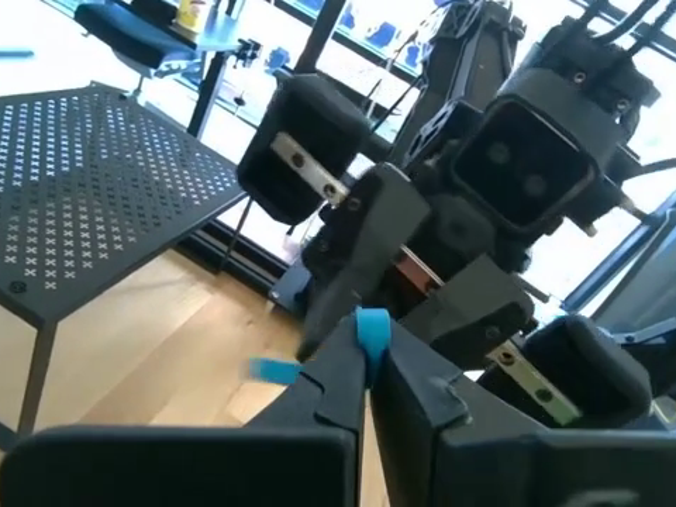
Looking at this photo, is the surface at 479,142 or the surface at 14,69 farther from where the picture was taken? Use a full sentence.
Of the surface at 479,142 and the surface at 14,69, the camera is farther from the surface at 14,69.
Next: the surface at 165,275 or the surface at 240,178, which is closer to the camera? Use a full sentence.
In the depth comparison of the surface at 165,275 and the surface at 240,178, the closer one is the surface at 240,178.
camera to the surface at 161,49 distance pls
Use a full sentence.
The surface at 161,49 has a depth from the camera of 204.3 centimeters.
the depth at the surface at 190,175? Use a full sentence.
In camera coordinates, the surface at 190,175 has a depth of 47.5 centimeters.
